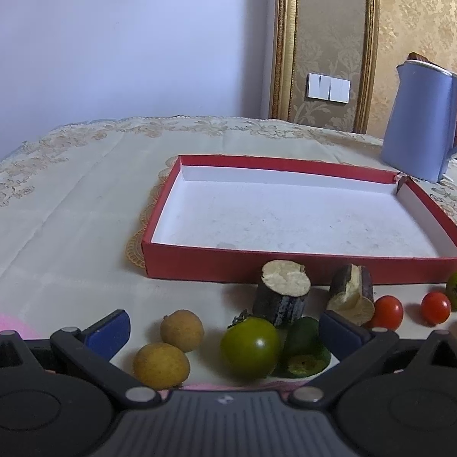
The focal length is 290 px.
Identify whichever of the empty red tray and the green tomato lies farther from the camera. Use a full sentence.
=> Comparing the green tomato and the empty red tray, the more distant object is the empty red tray.
Let me check the distance from the green tomato at (250, 348) to the empty red tray at (310, 264). (Unit: inches) A rough figure will do. Use a full sentence.
=> Taking depth into account, the green tomato and the empty red tray are 3 inches apart.
Before I pick it up, is the green tomato wider than 0.84 inches? True or false?
=> True
